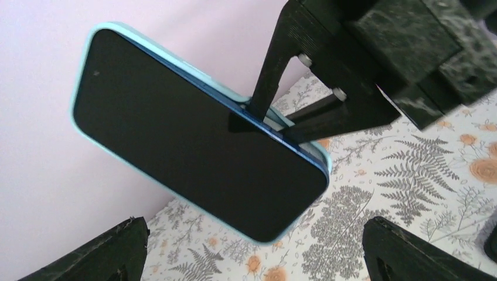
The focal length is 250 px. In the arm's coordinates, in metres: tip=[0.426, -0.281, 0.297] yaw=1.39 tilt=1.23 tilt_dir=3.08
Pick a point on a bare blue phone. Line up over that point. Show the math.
Bare blue phone: pixel (157, 113)
Going straight down, the gripper lands: below the picture
Error right in the picture ~ -0.049 m
Error up in the picture ~ 0.067 m
Picture right, in the arm's axes = (cos(yaw), sin(yaw)) = (cos(1.39), sin(1.39)) = (0.180, 0.984)
Picture up, in the arm's axes = (-sin(yaw), cos(yaw)) = (-0.984, 0.180)
Move = error right * picture right + error up * picture up = -0.049 * (0.180, 0.984) + 0.067 * (-0.984, 0.180) = (-0.075, -0.036) m
New position = tip + move = (0.426, -0.281) + (-0.075, -0.036) = (0.351, -0.317) m
Length of the move = sqrt((-0.075)**2 + (-0.036)**2) = 0.083 m
Already lined up (within 0.02 m)? 0.083 >= 0.02, so no
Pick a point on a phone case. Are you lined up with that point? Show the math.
Phone case: pixel (275, 118)
Going straight down, the gripper lands: below the picture
Error right in the picture ~ 0.011 m
Error up in the picture ~ 0.067 m
Picture right, in the arm's axes = (cos(yaw), sin(yaw)) = (cos(1.39), sin(1.39)) = (0.180, 0.984)
Picture up, in the arm's axes = (-sin(yaw), cos(yaw)) = (-0.984, 0.180)
Move = error right * picture right + error up * picture up = 0.011 * (0.180, 0.984) + 0.067 * (-0.984, 0.180) = (-0.064, 0.023) m
New position = tip + move = (0.426, -0.281) + (-0.064, 0.023) = (0.362, -0.258) m
Length of the move = sqrt((-0.064)**2 + 0.023**2) = 0.068 m
Lined up (within 0.02 m)? 0.068 >= 0.02, so no
